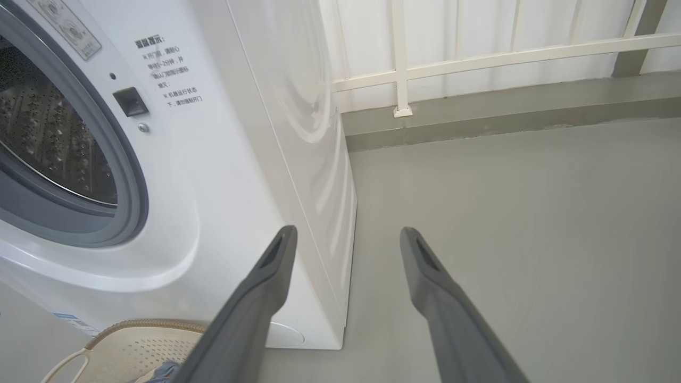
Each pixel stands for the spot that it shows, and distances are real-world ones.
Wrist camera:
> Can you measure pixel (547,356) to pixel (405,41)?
87.3 cm
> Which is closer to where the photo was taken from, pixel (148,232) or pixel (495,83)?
pixel (148,232)
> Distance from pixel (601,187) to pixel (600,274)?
28.7 cm
